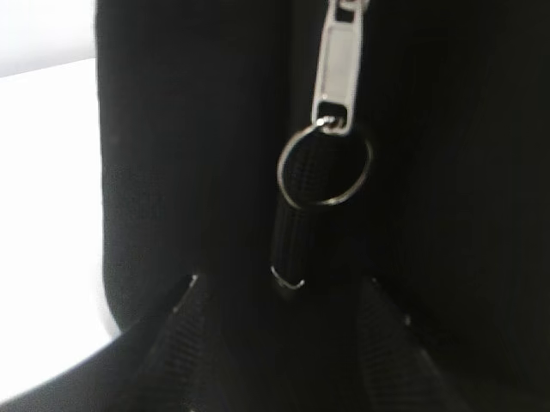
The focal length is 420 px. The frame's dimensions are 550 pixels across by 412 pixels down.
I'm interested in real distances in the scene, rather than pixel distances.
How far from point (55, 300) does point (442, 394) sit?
0.158 meters

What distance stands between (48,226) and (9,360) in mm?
73

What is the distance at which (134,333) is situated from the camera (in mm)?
86

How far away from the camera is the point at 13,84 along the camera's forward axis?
0.333 m

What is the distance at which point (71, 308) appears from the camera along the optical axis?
0.171m

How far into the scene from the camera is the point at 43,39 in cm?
37.4

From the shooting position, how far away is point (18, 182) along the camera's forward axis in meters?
0.234

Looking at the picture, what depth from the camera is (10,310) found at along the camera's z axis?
0.169 meters

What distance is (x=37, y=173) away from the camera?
24.1cm

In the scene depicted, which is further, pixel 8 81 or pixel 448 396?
pixel 8 81

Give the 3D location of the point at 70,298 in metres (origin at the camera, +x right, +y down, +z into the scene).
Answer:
(-0.084, 0.044, 0.175)

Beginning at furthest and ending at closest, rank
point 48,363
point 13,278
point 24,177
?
1. point 24,177
2. point 13,278
3. point 48,363

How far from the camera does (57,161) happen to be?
25.2 cm

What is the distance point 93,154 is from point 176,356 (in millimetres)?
201

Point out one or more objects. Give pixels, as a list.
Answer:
- silver zipper slider (339,72)
- black side panel (188,130)

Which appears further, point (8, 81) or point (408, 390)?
point (8, 81)

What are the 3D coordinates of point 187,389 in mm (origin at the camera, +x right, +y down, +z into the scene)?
(-20, 46, 100)
